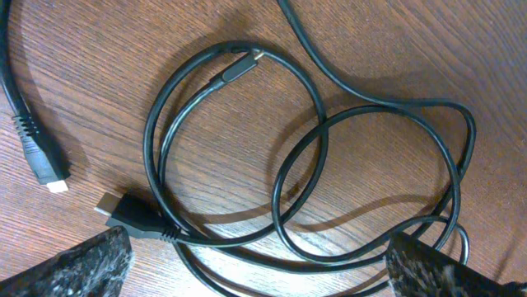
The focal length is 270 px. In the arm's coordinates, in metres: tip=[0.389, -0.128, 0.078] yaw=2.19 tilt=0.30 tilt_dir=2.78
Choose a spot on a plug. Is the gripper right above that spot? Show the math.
Plug: at (130, 213)
Spot straight below the gripper: (230, 162)
Gap right in the picture: about -0.061 m
Gap up in the picture: about -0.024 m
Picture right, in the arm's axes = (cos(yaw), sin(yaw)) = (cos(2.19), sin(2.19)) = (-0.580, 0.814)
Picture up, in the arm's axes = (-sin(yaw), cos(yaw)) = (-0.814, -0.580)
Move = gap right * picture right + gap up * picture up = -0.061 * (-0.580, 0.814) + (-0.024) * (-0.814, -0.580) = (0.055, -0.036) m
Goal = tip + move = (0.389, -0.128) + (0.055, -0.036) = (0.444, -0.164) m
Length of the move = sqrt(0.055^2 + (-0.036)^2) = 0.066 m
Lined up (within 0.02 m)? 0.066 >= 0.02, so no
